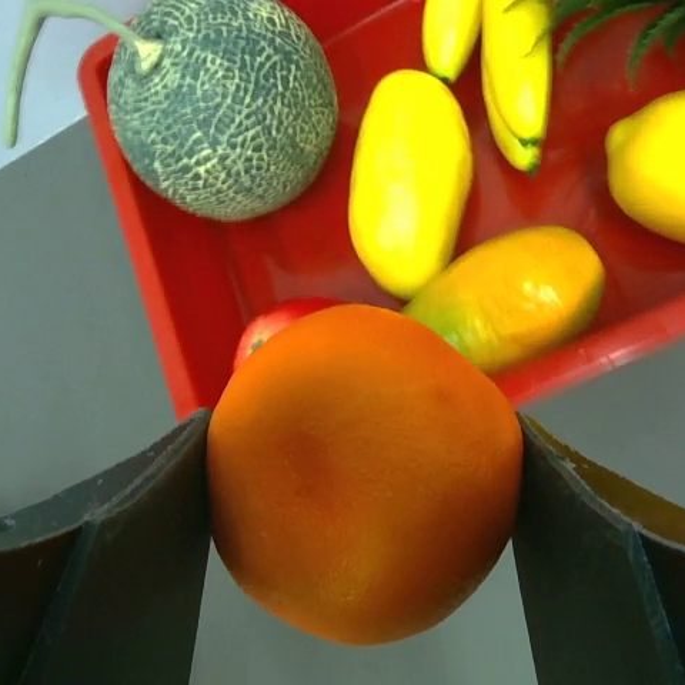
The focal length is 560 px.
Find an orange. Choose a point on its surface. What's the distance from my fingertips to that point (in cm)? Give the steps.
Where the fingertips would meet: at (366, 423), depth ≈ 14.9 cm
Orange: at (363, 448), depth ≈ 10.3 cm
Ahead = object depth − fingertip depth = 10.3 − 14.9 = -4.6 cm
Right of the fingertips ≈ 0.0 cm
Down from the fingertips ≈ -0.2 cm
Distance = √(ahead² + right² + down²) = √((-4.6)² + 0.0² + (-0.2)²) = 4.6 cm
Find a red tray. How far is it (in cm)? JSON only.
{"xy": [207, 274], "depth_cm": 33.2}
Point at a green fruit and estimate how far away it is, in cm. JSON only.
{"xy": [224, 110], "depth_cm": 26.0}
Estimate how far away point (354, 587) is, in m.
0.099
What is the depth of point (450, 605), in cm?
10.9
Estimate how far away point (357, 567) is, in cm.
9.9
